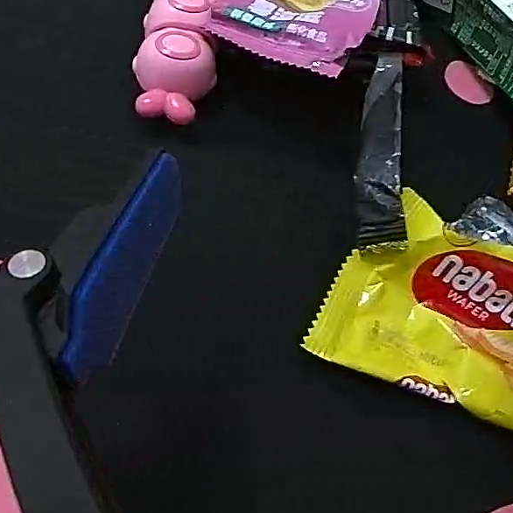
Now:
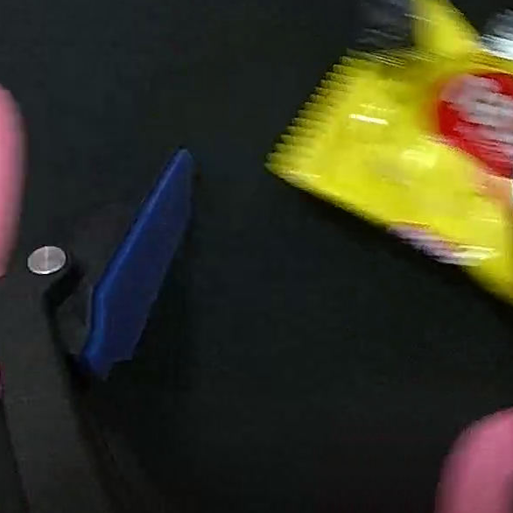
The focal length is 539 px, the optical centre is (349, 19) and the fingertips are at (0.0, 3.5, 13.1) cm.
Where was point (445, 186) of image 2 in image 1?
[437, 343]
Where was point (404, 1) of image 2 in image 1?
[395, 202]
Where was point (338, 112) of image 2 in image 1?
[344, 297]
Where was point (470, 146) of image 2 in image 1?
[457, 309]
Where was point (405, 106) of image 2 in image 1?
[399, 281]
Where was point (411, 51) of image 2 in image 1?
[404, 242]
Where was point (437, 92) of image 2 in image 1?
[426, 269]
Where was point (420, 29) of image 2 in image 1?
[411, 223]
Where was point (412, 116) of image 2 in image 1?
[406, 289]
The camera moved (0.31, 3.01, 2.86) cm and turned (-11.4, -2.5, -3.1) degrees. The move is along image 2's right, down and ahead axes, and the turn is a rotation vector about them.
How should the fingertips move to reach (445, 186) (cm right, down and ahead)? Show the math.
In image 1: (437, 343)
Lens distortion: too large to triangulate
Depth ≈ 13.4 cm
Right of the camera ≈ 2.5 cm
Down from the camera ≈ 4.4 cm
From the fingertips = (right, down, depth) - fingertips = (2.5, 4.4, 13.4) - (0.0, 3.5, 13.1) = (2.5, 0.9, 0.3) cm
Between the fingers? maybe
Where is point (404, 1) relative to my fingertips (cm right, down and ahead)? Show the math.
In image 1: (395, 202)
Lens distortion: too large to triangulate
Depth ≈ 15.1 cm
Right of the camera = (x - centre x) × depth / focal length = (404 - 349) × 15.1 / 539 = 1.5 cm
Down from the camera = (y - centre y) × depth / focal length = (1 - 19) × 15.1 / 539 = -0.5 cm
From the fingertips = (right, down, depth) - fingertips = (1.5, -0.5, 15.1) - (0.0, 3.5, 13.1) = (1.5, -4.0, 2.0) cm
Between the fingers? no
